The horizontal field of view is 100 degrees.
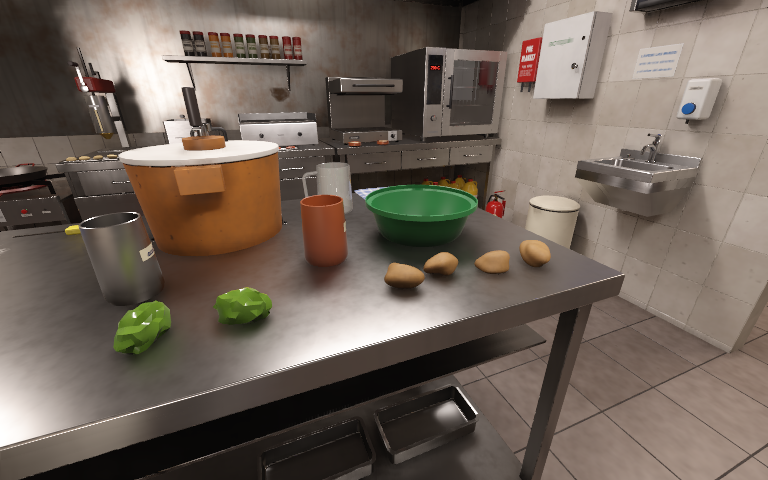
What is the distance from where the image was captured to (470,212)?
2.402 feet

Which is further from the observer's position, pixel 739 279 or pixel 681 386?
pixel 739 279

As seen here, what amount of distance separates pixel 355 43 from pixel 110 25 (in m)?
1.758

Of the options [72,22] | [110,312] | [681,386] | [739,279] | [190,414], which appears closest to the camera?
[190,414]

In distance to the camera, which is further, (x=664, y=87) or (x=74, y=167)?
(x=74, y=167)

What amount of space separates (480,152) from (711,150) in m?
1.517

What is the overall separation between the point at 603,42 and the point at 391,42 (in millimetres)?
1705

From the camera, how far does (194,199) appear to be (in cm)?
66.5

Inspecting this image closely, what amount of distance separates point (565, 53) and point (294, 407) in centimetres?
246.7

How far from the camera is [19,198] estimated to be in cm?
193.6

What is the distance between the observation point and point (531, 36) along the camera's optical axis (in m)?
2.442

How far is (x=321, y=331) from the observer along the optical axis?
1.585ft

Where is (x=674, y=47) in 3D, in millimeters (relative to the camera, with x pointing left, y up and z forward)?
(-1489, 986, 1654)

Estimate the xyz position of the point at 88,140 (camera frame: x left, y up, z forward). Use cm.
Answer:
(220.2, 74.1, 240.4)

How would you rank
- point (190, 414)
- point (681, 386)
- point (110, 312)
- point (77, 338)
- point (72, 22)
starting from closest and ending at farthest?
1. point (190, 414)
2. point (77, 338)
3. point (110, 312)
4. point (681, 386)
5. point (72, 22)

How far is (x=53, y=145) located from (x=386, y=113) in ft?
8.574

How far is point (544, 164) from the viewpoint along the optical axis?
2.510 meters

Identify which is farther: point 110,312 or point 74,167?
point 74,167

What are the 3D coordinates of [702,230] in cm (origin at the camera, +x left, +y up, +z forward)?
(-164.3, 4.9, 166.5)

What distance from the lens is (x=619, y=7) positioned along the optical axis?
186.2 cm

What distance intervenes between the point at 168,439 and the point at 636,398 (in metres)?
1.729

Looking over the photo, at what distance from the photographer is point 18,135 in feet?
7.388

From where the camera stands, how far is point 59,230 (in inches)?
34.47
